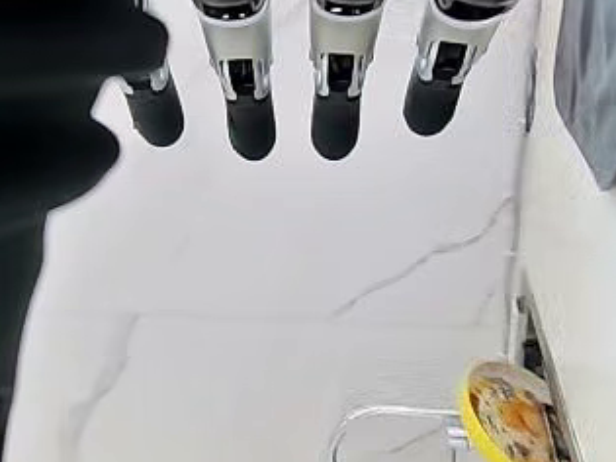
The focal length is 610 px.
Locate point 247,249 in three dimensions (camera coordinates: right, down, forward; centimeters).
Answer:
(-10.5, 3.4, 105.4)

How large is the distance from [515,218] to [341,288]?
30.6cm

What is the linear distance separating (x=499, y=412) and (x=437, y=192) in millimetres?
345

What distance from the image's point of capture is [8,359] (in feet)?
0.23

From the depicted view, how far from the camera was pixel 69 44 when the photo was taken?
54 millimetres

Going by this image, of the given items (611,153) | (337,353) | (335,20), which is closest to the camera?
(335,20)

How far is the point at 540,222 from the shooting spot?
0.77 meters

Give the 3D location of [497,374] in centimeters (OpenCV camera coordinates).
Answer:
(23.9, 18.2, 78.2)

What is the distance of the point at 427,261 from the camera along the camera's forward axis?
39.44 inches

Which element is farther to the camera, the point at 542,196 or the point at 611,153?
the point at 542,196

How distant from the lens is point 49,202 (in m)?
0.06

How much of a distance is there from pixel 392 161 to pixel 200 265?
39.1cm

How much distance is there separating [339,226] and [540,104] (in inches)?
14.23

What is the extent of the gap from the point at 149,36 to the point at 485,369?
30.81 inches

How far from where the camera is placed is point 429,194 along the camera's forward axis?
3.106ft

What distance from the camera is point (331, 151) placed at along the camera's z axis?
20.3 centimetres

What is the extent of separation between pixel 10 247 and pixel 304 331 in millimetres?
1071

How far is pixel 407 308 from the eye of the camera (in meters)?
1.05

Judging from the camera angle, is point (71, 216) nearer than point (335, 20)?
No

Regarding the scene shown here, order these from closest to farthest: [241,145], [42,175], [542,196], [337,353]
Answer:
[42,175] < [241,145] < [542,196] < [337,353]

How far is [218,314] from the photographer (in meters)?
1.13

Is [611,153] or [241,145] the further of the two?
[611,153]

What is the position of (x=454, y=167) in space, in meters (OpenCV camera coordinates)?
(0.218, -0.094, 0.920)
